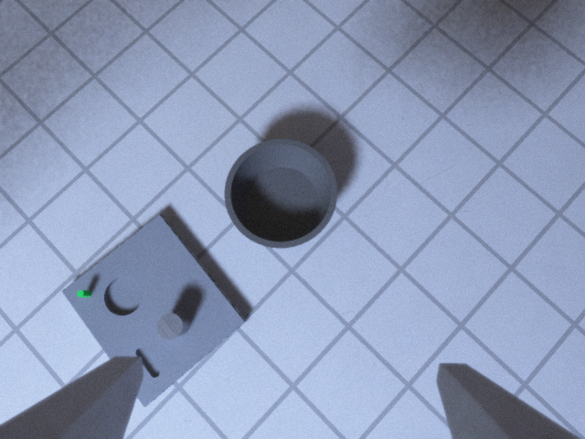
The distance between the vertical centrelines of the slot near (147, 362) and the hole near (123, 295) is 4.5 cm.
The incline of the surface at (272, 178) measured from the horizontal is 0°.
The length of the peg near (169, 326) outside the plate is 1.7 cm.
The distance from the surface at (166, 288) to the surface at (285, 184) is 10.5 cm.
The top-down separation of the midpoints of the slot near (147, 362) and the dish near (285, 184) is 13.4 cm.
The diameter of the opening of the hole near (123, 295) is 2.5 cm.
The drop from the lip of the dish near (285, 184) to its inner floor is 2.4 cm.
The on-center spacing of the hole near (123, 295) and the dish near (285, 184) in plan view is 12.1 cm.
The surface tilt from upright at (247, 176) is 19°.
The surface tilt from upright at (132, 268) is 90°.
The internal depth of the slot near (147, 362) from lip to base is 0.3 cm.
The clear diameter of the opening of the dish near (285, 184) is 6.3 cm.
